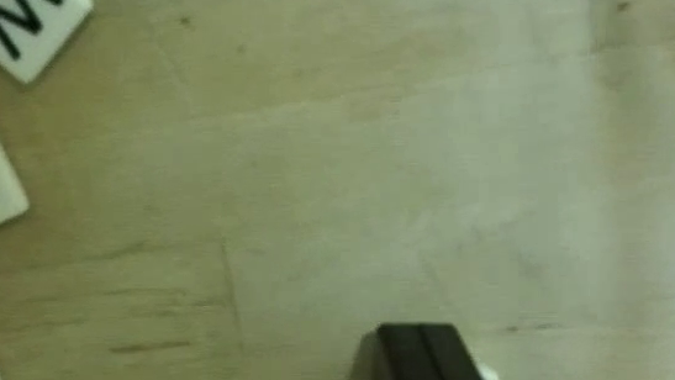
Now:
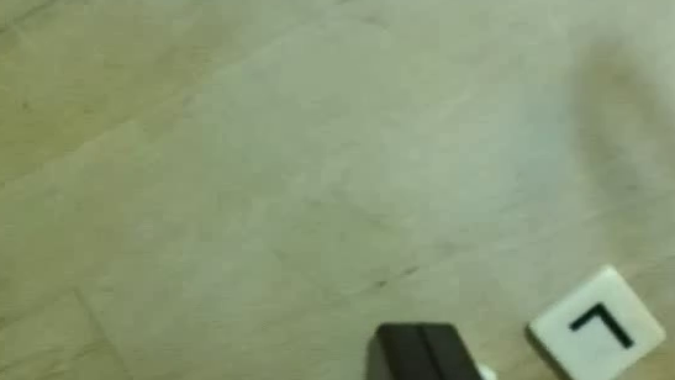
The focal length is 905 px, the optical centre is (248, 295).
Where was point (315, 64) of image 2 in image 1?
[533, 104]
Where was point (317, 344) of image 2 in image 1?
hidden
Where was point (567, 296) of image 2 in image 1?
out of view
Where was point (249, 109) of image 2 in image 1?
[455, 125]
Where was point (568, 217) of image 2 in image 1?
out of view
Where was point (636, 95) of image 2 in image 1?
out of view
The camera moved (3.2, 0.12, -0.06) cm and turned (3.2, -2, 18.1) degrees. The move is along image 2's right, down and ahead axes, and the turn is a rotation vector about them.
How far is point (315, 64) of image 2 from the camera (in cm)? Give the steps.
In image 1: (533, 104)
Lens distortion: small
Corrected for the turn = (533, 104) rotated by (-3.2, 2, -18.1) degrees = (498, 70)
Disparity in x = 498 − 315 = 183 px
Pixels from centre = 498 − 248 = 250 px
Depth = (focal length × move right − pixels from centre × move ahead) / disparity = (905 × 3.2 − 250 × (-0.06)) / 183 = (2896 − (-15)) / 183 = 2911 / 183 = 15.9 cm
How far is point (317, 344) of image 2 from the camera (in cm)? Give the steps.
In image 1: hidden, so can't triangulate
Depth by eye ≈ 17.5 cm
